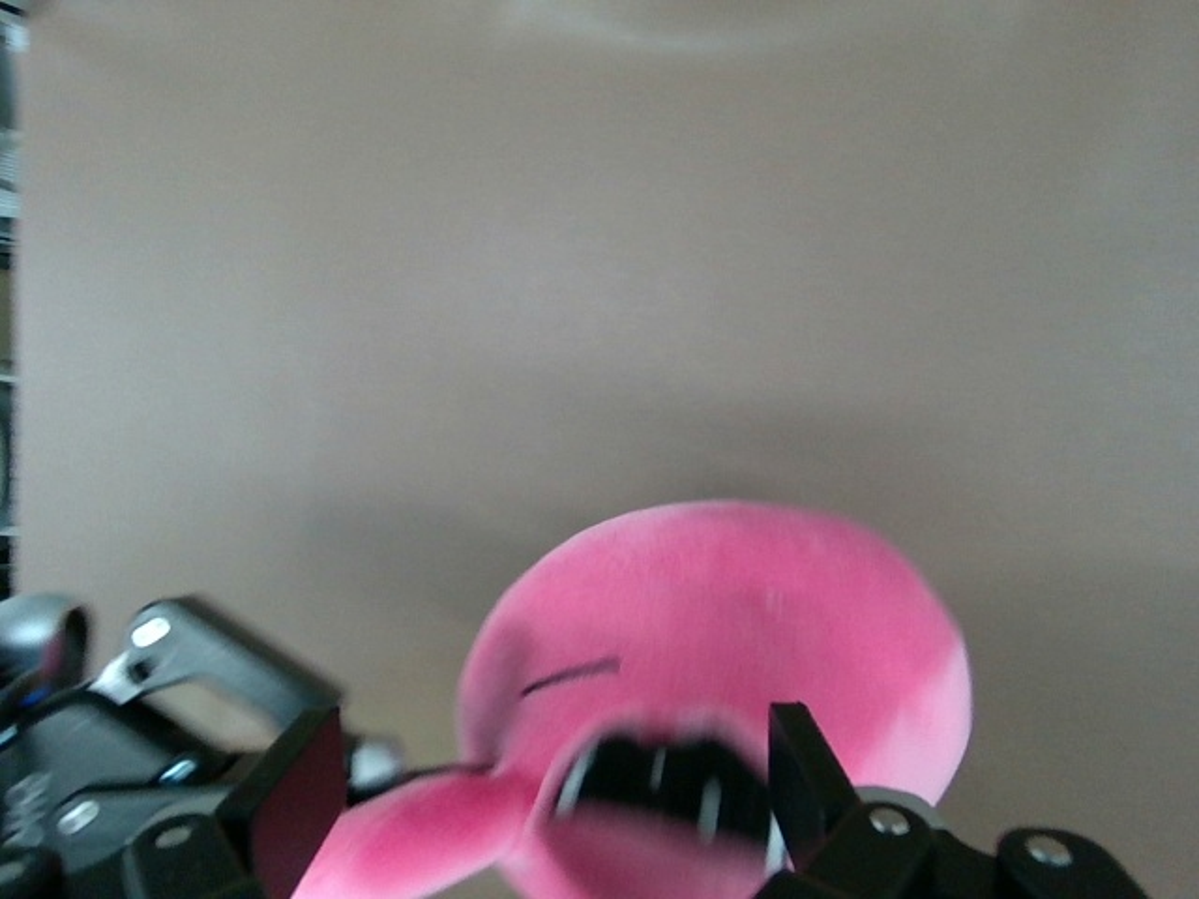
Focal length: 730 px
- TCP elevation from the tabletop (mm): 374
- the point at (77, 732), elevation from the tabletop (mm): 416
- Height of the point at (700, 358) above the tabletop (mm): 0
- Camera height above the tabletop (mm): 505
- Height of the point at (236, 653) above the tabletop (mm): 387
